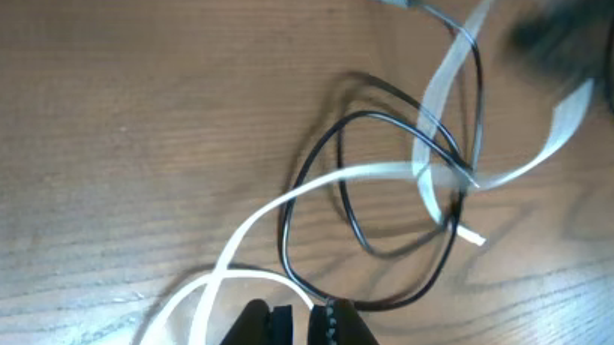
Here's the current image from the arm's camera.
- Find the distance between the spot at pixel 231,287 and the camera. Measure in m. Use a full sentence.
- In camera coordinates, the spot at pixel 231,287 has a depth of 0.293 meters.
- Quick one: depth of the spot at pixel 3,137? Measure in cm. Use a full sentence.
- The distance between the lens and the spot at pixel 3,137 is 23.3 centimeters.
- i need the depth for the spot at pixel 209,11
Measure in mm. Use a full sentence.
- From the lens, the spot at pixel 209,11 is about 283 millimeters away.
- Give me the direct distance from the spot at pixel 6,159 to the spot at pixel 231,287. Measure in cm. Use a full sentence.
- In the real scene, the spot at pixel 6,159 and the spot at pixel 231,287 are separated by 13.9 centimeters, point to point.
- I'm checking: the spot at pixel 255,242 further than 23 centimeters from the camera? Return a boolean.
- true
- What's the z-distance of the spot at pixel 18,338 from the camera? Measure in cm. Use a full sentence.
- Along the camera's viewing axis, the spot at pixel 18,338 is 23.9 centimeters out.
